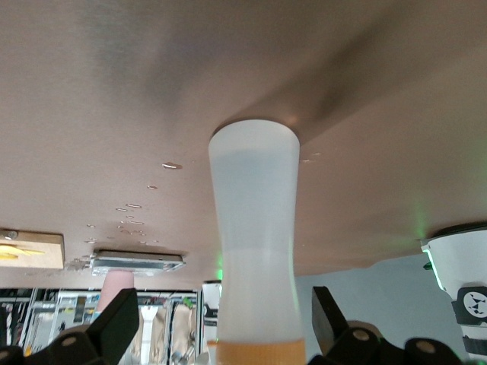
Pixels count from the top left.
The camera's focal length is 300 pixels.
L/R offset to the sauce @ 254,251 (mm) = right by 17
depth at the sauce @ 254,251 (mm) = 185
